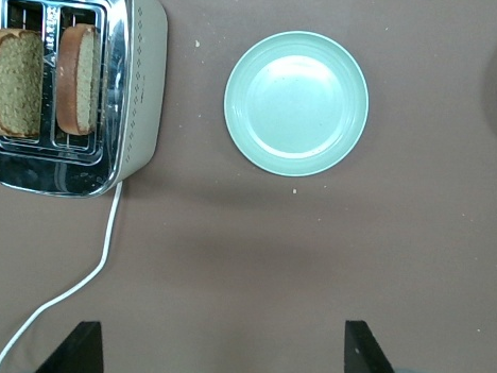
Depth-wise, along the approach, the bread slice at pixel 7,56 lies in front of the fingers by 23.3 centimetres.
The sideways and vertical offset from the gripper's axis to the bread slice at pixel 7,56 is 21.9 centimetres left and 15.2 centimetres up.
